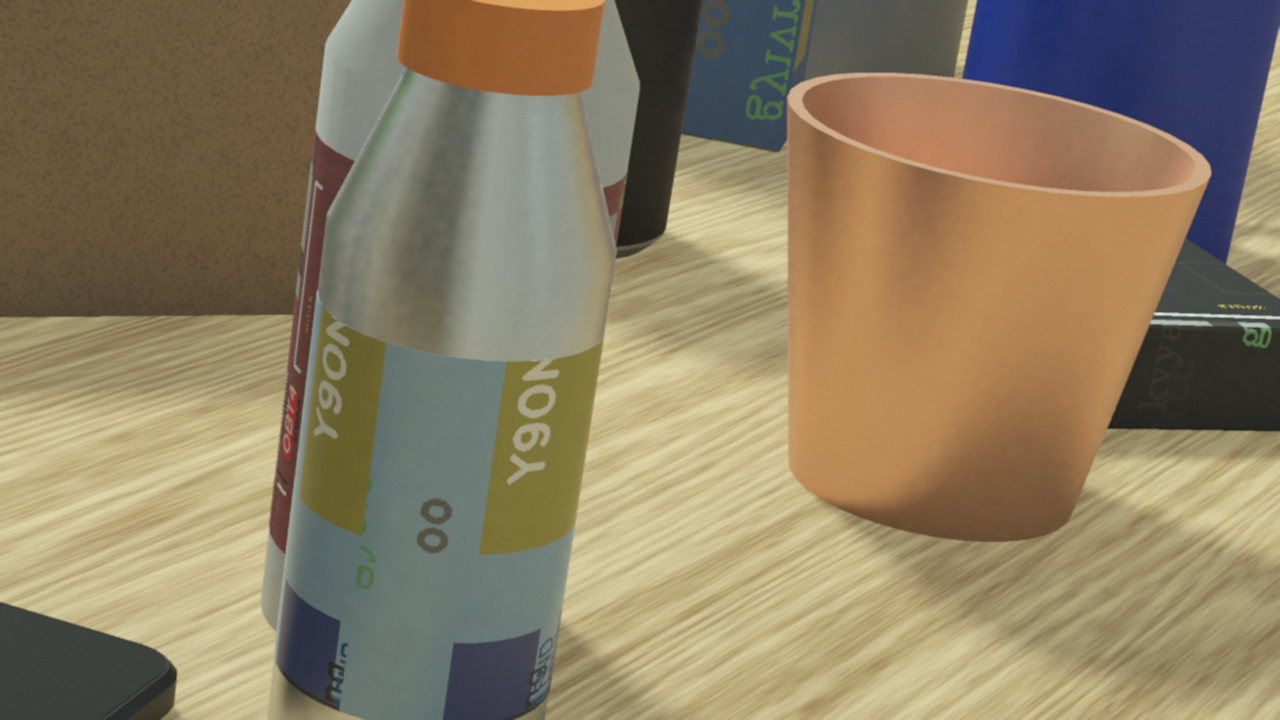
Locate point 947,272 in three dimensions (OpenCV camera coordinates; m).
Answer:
(0.061, -0.017, 0.581)

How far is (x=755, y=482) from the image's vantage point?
622 millimetres

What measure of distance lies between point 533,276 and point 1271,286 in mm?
438

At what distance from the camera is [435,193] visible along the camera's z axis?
17.09 inches

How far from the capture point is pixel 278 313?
67.8 cm

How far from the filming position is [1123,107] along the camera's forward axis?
0.79 metres

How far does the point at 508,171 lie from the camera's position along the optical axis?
0.43 metres

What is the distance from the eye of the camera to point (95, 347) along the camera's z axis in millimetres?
640

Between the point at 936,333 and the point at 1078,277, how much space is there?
0.099 feet

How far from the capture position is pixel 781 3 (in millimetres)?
873

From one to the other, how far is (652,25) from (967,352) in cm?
17.9

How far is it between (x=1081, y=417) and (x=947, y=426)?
30 mm

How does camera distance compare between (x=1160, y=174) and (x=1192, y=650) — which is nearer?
(x=1192, y=650)

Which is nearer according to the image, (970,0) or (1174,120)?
(1174,120)

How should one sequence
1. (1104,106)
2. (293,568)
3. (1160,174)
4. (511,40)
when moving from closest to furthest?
(511,40) < (293,568) < (1160,174) < (1104,106)

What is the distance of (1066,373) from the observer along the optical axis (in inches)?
23.38

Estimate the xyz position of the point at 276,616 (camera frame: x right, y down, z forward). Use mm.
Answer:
(-64, 45, 517)
